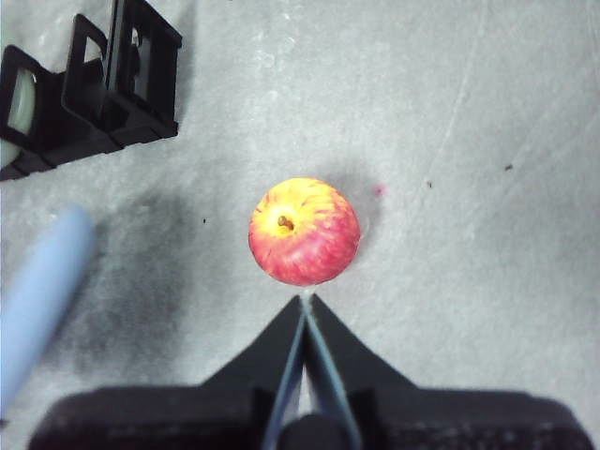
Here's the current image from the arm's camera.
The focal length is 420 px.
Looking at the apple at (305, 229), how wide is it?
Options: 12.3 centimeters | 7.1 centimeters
7.1 centimeters
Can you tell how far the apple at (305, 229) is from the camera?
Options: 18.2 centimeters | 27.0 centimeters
27.0 centimeters
